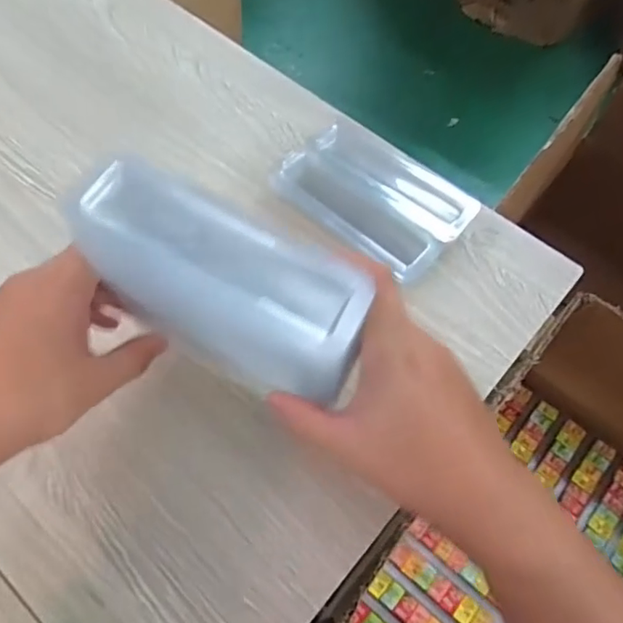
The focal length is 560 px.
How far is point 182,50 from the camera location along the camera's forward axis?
1.728 feet

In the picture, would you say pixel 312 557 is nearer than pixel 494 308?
Yes

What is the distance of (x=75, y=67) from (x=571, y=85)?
1.17 meters

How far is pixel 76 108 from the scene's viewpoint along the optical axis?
1.612ft

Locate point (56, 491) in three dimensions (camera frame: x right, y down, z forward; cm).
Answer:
(-15.5, 11.0, 34.0)

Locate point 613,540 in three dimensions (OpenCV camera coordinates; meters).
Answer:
(0.353, 0.267, 0.652)

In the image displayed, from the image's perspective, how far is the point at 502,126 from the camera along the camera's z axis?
1.42 metres

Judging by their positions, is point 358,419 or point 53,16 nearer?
point 358,419

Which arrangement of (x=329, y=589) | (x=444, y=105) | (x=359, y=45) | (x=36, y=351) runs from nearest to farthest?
(x=36, y=351) < (x=329, y=589) < (x=444, y=105) < (x=359, y=45)

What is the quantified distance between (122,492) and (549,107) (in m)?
1.33

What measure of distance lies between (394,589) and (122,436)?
15.57 inches

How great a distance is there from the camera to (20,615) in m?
0.31

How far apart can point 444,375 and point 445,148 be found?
1.38 metres

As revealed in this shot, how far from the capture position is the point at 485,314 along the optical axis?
40.3 centimetres

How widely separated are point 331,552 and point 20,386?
0.19m

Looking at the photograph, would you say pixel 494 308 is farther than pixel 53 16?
No

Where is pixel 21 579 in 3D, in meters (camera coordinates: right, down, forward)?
(-0.165, 0.152, 0.318)

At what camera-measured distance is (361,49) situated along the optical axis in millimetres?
1677

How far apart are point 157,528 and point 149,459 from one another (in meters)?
0.04

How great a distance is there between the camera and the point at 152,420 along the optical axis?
0.36 m

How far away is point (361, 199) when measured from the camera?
1.410ft

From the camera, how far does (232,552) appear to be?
1.065 ft

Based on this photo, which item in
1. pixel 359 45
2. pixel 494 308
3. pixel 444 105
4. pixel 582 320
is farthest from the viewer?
pixel 359 45
